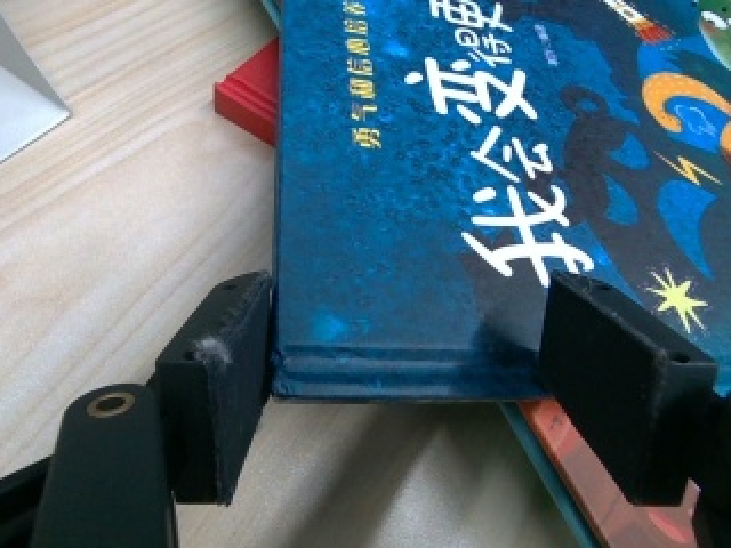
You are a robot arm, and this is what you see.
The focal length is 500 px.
Estimate depth: the red book located at <247, 99>.
Answer: 0.165 metres
Which is closer to where the photo was taken from, the blue book located at <430, 172> or pixel <170, 74>?
Answer: The blue book located at <430, 172>
Camera-to-pixel <432, 147> range?
Answer: 0.128 metres
